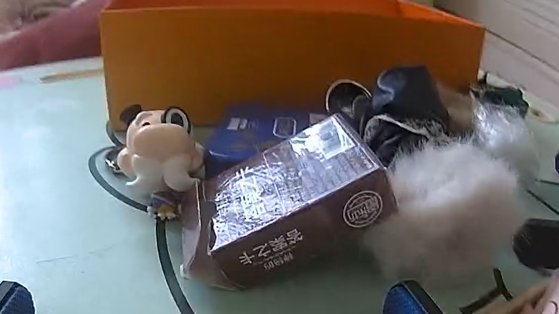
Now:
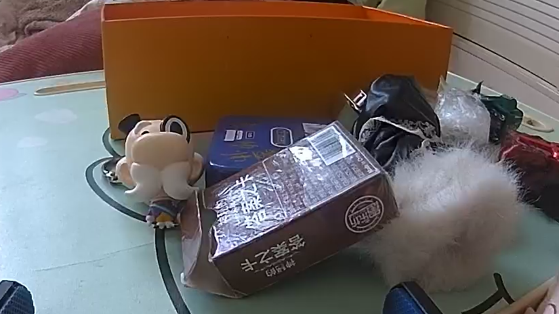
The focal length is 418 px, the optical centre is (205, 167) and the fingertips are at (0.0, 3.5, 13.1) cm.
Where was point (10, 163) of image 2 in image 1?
[15, 152]
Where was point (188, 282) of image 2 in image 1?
[187, 274]
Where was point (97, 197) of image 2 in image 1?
[100, 187]
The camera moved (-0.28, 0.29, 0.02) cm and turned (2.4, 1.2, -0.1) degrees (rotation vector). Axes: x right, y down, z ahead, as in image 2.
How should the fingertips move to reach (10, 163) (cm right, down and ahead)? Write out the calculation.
Same point in image 1: (15, 152)
Lens distortion: too large to triangulate
Estimated depth ≈ 20.7 cm
Right of the camera ≈ -10.5 cm
Down from the camera ≈ -0.2 cm
From the fingertips = (right, down, depth) - fingertips = (-10.5, -0.2, 20.7) - (0.0, 3.5, 13.1) = (-10.5, -3.7, 7.6) cm
Between the fingers? no
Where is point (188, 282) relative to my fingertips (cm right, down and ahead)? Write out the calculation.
Same point in image 1: (187, 274)
Lens distortion: too large to triangulate
Estimated depth ≈ 12.4 cm
Right of the camera = (x - centre x) · depth / focal length = (188 - 205) · 12.4 / 418 = -0.5 cm
Down from the camera = (y - centre y) · depth / focal length = (282 - 167) · 12.4 / 418 = 3.4 cm
From the fingertips = (right, down, depth) - fingertips = (-0.5, 3.4, 12.4) - (0.0, 3.5, 13.1) = (-0.5, -0.1, -0.7) cm
Between the fingers? yes
